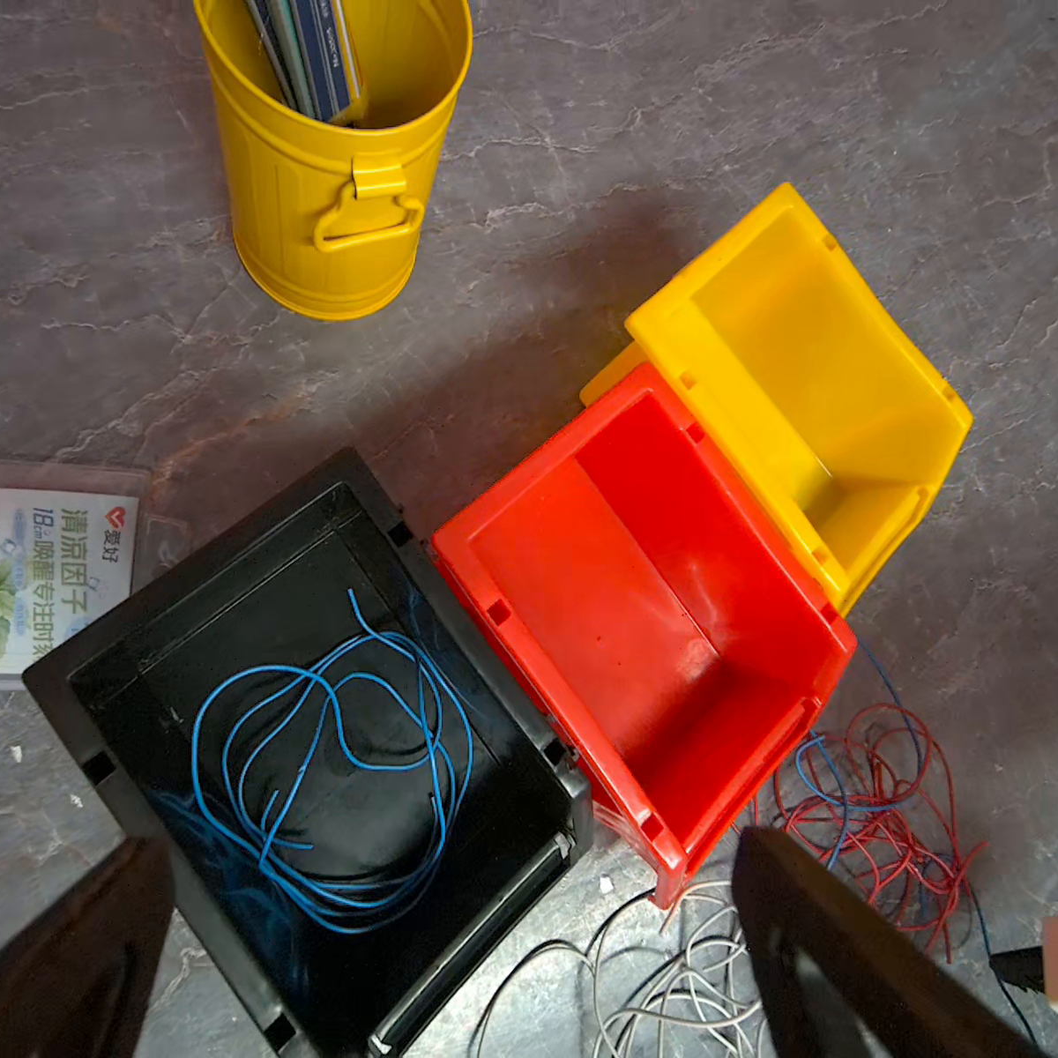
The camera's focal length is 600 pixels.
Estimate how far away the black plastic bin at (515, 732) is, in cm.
21.3
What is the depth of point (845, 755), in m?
0.324
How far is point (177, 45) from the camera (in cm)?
30.6
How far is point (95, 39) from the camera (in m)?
0.295
